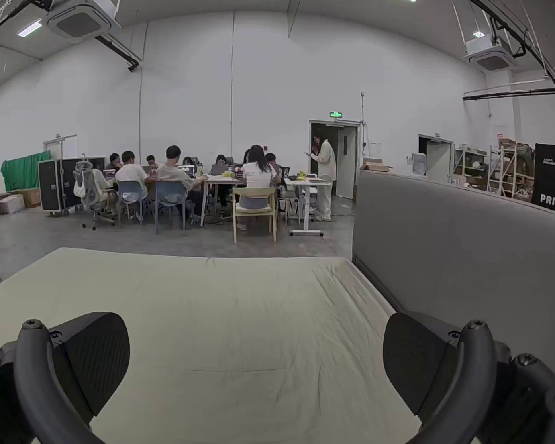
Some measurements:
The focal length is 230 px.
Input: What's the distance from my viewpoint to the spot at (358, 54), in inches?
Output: 206 inches
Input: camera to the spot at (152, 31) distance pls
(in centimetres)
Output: 428 centimetres
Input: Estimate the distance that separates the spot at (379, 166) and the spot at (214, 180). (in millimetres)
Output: 4474 millimetres
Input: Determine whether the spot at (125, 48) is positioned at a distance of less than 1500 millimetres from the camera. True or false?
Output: false
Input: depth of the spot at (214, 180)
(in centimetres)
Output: 334 centimetres
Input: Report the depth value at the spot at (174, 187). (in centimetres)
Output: 289 centimetres
